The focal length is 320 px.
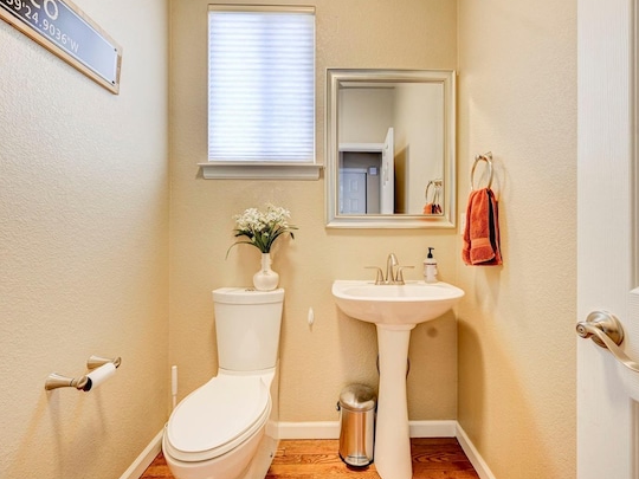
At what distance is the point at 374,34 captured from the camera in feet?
5.63

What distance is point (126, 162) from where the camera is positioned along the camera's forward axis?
1.41m

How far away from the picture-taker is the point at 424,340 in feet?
5.58

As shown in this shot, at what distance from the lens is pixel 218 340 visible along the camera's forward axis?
158 cm

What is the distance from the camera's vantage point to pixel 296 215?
5.68 feet

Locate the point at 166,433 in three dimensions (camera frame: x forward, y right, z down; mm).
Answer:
(1097, -508, 649)

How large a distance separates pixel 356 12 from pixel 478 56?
703 millimetres

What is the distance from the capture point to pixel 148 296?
1.56 meters

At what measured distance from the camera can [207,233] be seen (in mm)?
1757

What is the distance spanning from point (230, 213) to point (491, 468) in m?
1.68

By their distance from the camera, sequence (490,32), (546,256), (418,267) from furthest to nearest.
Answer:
(418,267) → (490,32) → (546,256)

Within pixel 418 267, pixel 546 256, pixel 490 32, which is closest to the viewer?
pixel 546 256

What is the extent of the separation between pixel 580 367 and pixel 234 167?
5.32 ft

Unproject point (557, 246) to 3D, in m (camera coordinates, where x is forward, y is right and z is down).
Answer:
(0.90, 0.71, 0.02)

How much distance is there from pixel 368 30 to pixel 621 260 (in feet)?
5.62

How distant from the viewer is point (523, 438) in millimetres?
1058

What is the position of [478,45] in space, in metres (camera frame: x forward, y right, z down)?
(1.44, 0.74, -0.89)

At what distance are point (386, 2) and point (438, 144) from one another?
2.64ft

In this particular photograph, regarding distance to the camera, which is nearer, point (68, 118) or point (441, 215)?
point (68, 118)

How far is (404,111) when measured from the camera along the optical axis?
1722 millimetres

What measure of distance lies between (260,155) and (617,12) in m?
1.53

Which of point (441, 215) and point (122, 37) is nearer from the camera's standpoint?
point (122, 37)

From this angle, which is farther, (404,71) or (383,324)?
(404,71)
